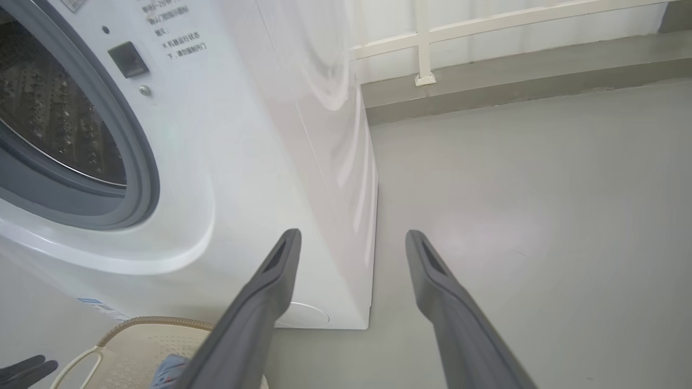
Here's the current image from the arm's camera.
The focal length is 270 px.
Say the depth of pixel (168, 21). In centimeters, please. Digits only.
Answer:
14.4
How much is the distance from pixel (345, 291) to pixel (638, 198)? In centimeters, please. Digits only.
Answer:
59.8
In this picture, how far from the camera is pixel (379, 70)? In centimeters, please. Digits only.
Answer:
95.6
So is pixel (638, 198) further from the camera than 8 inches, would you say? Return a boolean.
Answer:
true
